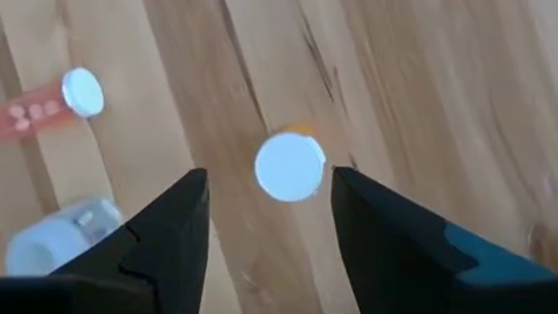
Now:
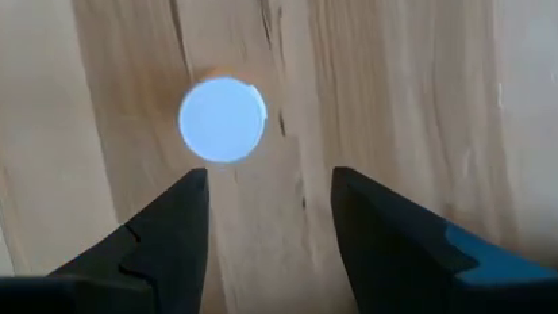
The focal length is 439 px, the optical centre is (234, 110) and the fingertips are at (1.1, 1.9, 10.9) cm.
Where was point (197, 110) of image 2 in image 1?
[268, 160]
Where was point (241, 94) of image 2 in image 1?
[300, 143]
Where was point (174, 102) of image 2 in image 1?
[252, 157]
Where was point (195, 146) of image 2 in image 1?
[270, 190]
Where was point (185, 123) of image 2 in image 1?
[259, 172]
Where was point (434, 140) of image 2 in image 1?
[506, 164]
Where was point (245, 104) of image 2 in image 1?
[305, 151]
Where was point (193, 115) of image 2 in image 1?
[265, 165]
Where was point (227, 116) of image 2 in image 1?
[292, 161]
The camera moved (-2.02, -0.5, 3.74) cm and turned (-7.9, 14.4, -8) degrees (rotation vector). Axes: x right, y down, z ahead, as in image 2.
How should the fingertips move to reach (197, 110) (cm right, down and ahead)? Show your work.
Match in image 1: (268, 160)
Lens distortion: small
Corrected for the turn = (268, 160) rotated by (7.9, -14.4, 8) degrees = (154, 96)
Parallax in x = 154 - 197 = -43 px
Pixels from centre = 154 - 234 = -80 px
Depth = (focal length * move right - pixels from centre * move ahead) / parallax = (439 * (-2.02) - (-80) * 3.74) / (-43) = (-886.78 - (-299.2)) / (-43) = -587.58 / (-43) = 13.7 cm
Right of the camera = (x - centre x) * depth / focal length = (197 - 234) * 13.7 / 439 = -1.2 cm
Down from the camera = (y - centre y) * depth / focal length = (110 - 110) * 13.7 / 439 = 0.0 cm
Offset = (right, down, depth) - fingertips = (-1.2, 0.0, 13.7) - (1.1, 1.9, 10.9) = (-2.3, -1.9, 2.8) cm
Is that point where the fingertips would close? no
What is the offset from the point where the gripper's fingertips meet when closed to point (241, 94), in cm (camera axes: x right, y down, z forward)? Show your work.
Match in image 1: (300, 143)
Lens distortion: small
Corrected for the turn = (300, 143) rotated by (7.9, -14.4, 8) degrees = (188, 83)
Parallax in x = 188 - 241 = -53 px
Pixels from centre = 188 - 234 = -46 px
Depth = (focal length * move right - pixels from centre * move ahead) / parallax = (439 * (-2.02) - (-46) * 3.74) / (-53) = (-886.78 - (-172.04)) / (-53) = -714.74 / (-53) = 13.5 cm
Right of the camera = (x - centre x) * depth / focal length = (241 - 234) * 13.5 / 439 = 0.2 cm
Down from the camera = (y - centre y) * depth / focal length = (94 - 110) * 13.5 / 439 = -0.5 cm
Offset = (right, down, depth) - fingertips = (0.2, -0.5, 13.5) - (1.1, 1.9, 10.9) = (-0.9, -2.4, 2.6) cm
Is that point where the fingertips would close? no
